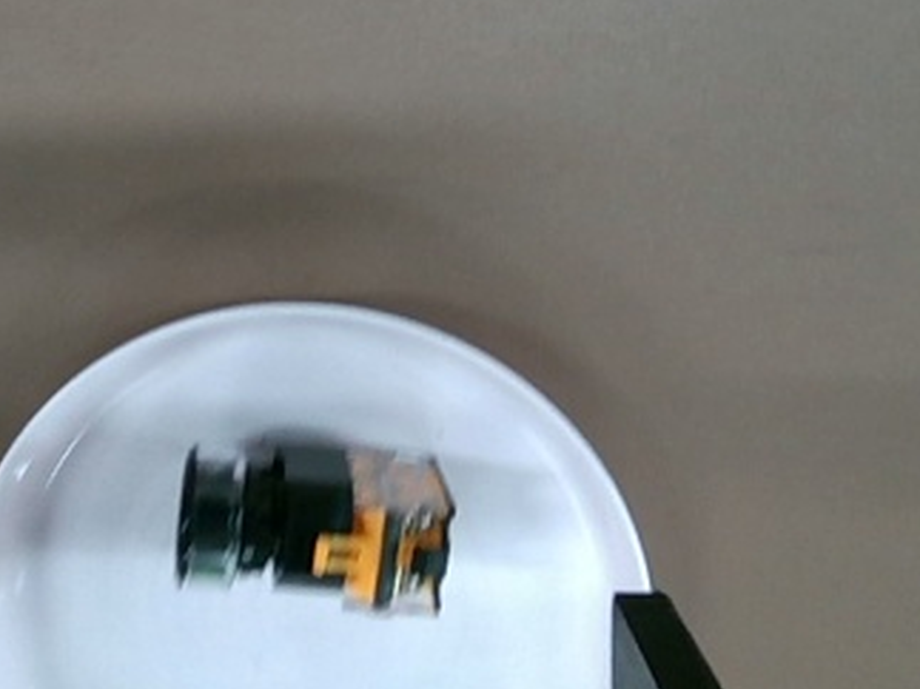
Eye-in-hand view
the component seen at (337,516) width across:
0.036 m.
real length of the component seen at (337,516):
0.065 m.
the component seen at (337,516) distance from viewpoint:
0.265 m.
